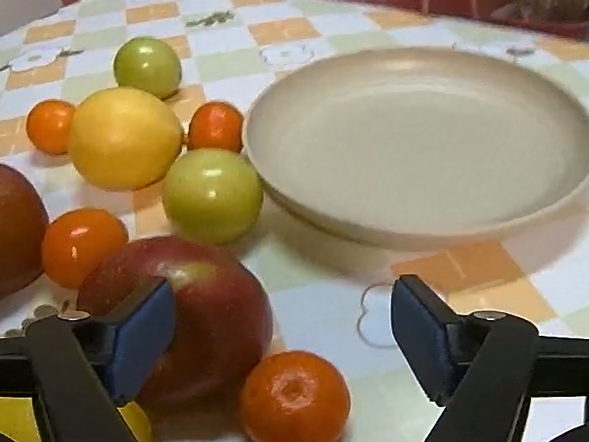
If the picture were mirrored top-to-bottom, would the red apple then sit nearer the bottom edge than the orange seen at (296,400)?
Yes.

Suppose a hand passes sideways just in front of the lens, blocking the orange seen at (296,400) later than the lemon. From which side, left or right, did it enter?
Left.

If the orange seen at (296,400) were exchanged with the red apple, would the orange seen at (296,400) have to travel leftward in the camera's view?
Yes.

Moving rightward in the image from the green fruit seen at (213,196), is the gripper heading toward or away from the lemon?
Away from.

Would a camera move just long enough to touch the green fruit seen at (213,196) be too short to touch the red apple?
No.

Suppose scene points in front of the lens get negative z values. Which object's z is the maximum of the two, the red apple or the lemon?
The red apple.

